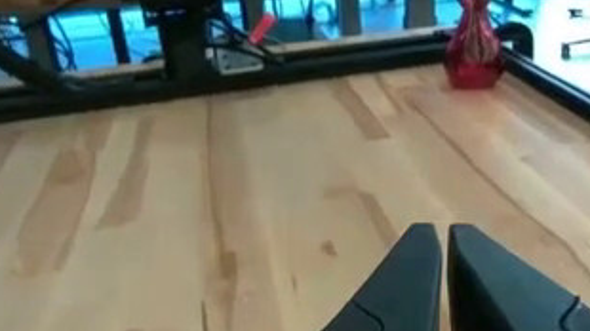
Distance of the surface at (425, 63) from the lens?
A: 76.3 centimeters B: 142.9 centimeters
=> A
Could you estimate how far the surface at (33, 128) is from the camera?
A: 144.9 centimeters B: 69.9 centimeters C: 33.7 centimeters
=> B
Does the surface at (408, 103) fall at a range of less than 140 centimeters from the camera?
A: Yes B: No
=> A
